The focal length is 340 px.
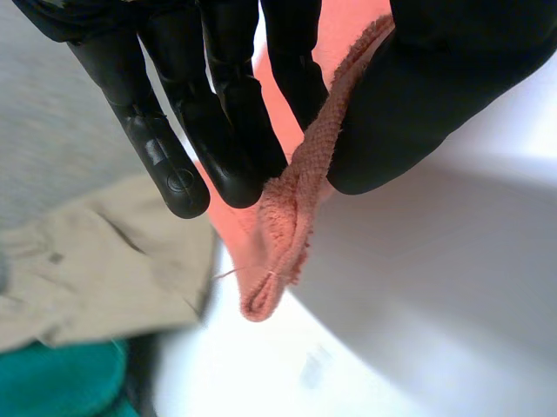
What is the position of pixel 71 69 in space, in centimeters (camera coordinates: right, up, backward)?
(-35.3, 24.1, -57.5)

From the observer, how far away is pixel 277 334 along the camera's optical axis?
0.232 meters

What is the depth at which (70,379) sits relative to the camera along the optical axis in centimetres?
30.0

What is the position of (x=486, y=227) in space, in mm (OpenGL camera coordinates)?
(93, -7, -152)

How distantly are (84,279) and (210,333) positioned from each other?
0.160 metres

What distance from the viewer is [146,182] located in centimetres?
39.0

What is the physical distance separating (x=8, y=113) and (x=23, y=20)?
0.482 ft

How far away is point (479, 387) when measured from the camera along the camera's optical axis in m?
0.135

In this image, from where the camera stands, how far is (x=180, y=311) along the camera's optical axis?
1.000ft

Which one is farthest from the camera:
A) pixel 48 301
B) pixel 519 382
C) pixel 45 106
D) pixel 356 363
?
pixel 45 106

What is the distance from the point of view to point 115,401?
30.7cm

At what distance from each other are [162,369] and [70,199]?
1.426 feet

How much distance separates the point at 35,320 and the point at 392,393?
345 millimetres

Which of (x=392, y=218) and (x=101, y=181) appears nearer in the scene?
(x=392, y=218)

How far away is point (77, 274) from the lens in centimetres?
37.2

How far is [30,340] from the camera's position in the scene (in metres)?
0.317

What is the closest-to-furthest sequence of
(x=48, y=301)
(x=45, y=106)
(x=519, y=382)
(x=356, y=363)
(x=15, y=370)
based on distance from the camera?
1. (x=519, y=382)
2. (x=356, y=363)
3. (x=15, y=370)
4. (x=48, y=301)
5. (x=45, y=106)

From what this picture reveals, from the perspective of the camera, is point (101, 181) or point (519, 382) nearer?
point (519, 382)

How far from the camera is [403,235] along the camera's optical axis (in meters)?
0.183

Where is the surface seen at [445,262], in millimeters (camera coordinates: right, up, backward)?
(78, -24, -160)

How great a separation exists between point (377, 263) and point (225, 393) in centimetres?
15.5

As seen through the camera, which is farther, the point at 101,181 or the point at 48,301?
the point at 101,181

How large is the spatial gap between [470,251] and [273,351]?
14.0 centimetres
